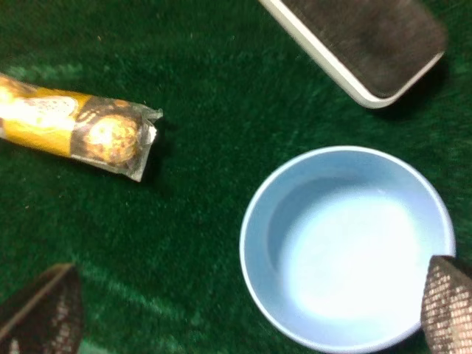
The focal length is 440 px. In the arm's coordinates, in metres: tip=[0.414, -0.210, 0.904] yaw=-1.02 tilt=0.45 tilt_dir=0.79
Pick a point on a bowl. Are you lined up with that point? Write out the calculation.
Bowl: at (344, 228)
Where the gripper would land: (270, 238)
Gap right in the image ≈ 0.048 m
Gap up in the image ≈ 0.006 m
Image right, in the arm's axes = (cos(yaw), sin(yaw)) = (cos(-1.02), sin(-1.02)) = (0.523, -0.852)
Image up, in the arm's axes = (-sin(yaw), cos(yaw)) = (0.852, 0.523)
Move = gap right * image right + gap up * image up = 0.048 * (0.523, -0.852) + 0.006 * (0.852, 0.523) = (0.030, -0.038) m
Target = tip + move = (0.414, -0.210) + (0.030, -0.038) = (0.444, -0.248) m
Length of the move = sqrt(0.030^2 + (-0.038)^2) = 0.048 m
Lined up (within 0.02 m)? 0.048 >= 0.02, so no
